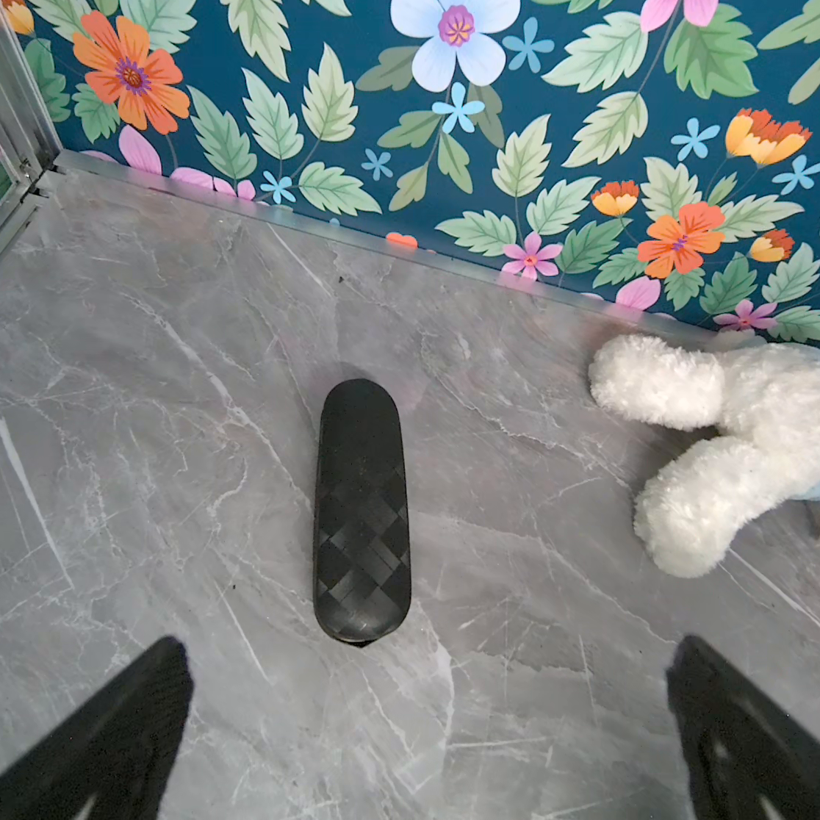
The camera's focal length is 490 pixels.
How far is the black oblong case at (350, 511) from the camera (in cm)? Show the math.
Actual size ~ 5.8 cm
Opposite edges: (315, 512), (407, 511)
Size in the image = sqrt((407 - 315)**2 + (512 - 511)**2) = 92 px
Distance from the camera = focal length * actual size / size in the image = 490 * 5.8 / 92 = 30.9 cm
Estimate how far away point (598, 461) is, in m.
0.416
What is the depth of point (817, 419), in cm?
35.4
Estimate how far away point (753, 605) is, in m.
0.385
